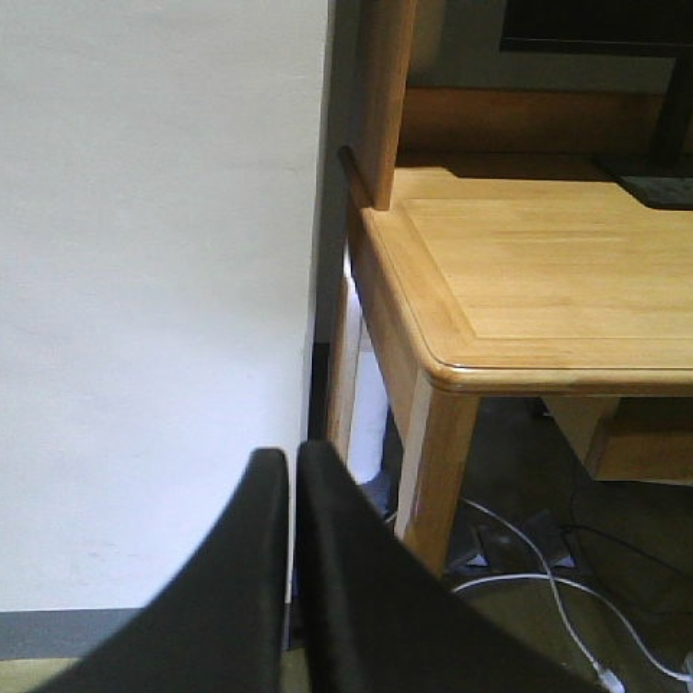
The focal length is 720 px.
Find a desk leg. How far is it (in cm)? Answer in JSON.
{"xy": [443, 417], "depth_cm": 54.8}
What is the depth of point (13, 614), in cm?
100.0
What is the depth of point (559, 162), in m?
0.926
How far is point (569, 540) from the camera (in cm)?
134.2
